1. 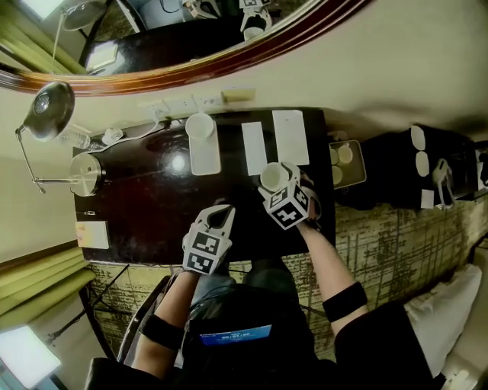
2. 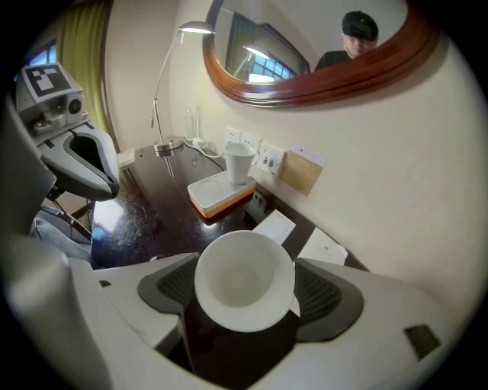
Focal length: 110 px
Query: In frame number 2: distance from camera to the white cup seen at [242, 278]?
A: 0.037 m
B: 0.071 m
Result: B
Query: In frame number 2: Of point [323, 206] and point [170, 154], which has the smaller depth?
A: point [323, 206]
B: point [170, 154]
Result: A
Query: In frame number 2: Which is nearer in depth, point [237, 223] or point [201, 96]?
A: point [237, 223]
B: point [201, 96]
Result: A
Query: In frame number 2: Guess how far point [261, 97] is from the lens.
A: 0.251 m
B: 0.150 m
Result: A
